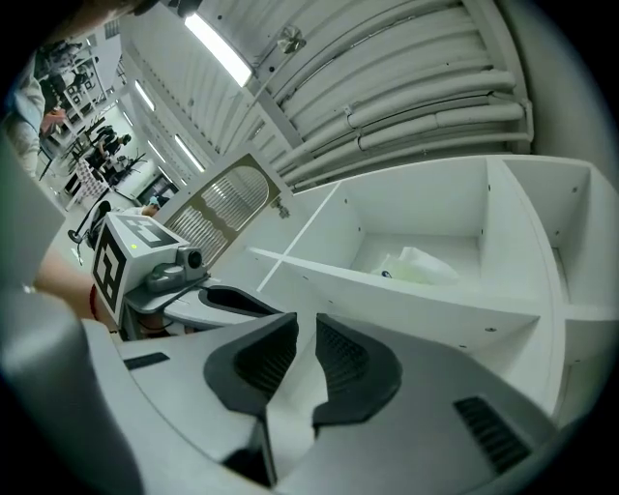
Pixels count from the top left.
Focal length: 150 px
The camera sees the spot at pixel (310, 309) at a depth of 38 centimeters.
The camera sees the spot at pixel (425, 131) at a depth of 53 centimeters.
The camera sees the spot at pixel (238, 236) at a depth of 51 centimeters.
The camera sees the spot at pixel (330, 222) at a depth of 41 centimeters.
